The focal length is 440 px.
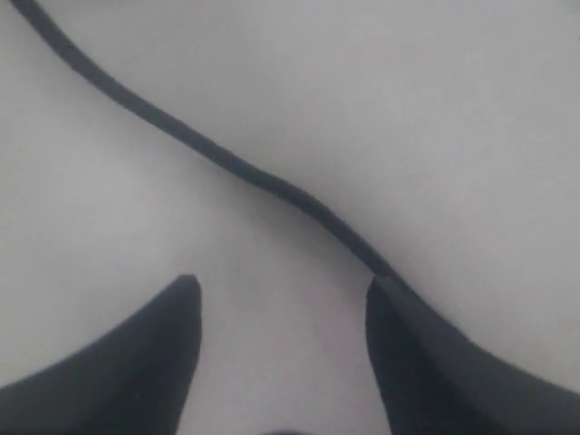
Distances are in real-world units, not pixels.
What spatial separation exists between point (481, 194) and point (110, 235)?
0.16 meters

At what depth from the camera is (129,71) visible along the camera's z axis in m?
0.18

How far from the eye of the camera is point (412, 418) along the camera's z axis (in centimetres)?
8.6

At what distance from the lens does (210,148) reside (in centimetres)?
18.2

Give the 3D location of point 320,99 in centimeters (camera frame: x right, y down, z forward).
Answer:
(1.4, -4.2, 18.9)

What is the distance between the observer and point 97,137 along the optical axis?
0.18m

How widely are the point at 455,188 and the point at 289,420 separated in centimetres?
11.9

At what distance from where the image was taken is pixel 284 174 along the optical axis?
0.608ft

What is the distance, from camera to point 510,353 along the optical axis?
7.69 inches

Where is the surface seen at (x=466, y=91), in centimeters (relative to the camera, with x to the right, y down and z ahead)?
(7.8, -4.7, 19.8)

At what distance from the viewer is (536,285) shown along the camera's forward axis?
19.8 centimetres

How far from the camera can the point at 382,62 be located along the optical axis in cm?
19.3

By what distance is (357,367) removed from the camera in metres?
0.18

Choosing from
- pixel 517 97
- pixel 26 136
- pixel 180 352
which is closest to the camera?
pixel 180 352

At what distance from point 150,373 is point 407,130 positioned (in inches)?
5.87

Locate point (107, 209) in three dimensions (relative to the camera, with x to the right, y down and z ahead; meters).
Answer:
(-0.071, 0.005, 0.175)

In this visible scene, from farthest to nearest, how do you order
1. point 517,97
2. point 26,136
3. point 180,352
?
point 517,97 > point 26,136 > point 180,352

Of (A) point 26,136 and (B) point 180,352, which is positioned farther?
(A) point 26,136

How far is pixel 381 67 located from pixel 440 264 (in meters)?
0.09

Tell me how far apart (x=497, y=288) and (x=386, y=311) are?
0.12 metres

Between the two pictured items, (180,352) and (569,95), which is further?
(569,95)

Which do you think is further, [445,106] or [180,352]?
[445,106]

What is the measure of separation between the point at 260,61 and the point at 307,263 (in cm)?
8.6
